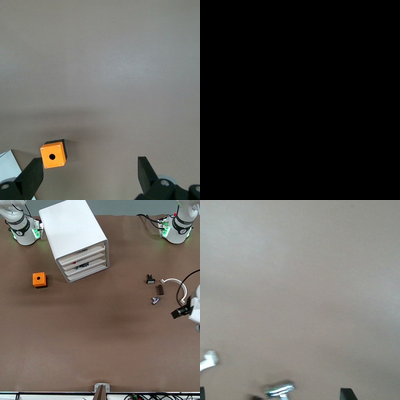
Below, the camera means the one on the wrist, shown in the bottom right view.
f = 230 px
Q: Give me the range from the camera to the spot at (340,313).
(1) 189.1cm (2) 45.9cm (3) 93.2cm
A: 2
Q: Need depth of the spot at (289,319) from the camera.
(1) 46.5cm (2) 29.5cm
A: 1
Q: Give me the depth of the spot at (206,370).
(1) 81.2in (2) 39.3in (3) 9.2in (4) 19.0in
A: 4
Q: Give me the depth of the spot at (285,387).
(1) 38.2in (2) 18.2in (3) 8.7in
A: 2
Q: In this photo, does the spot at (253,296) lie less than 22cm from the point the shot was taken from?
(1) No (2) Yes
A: 1
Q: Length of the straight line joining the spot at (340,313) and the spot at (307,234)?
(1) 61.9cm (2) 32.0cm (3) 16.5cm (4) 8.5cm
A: 3
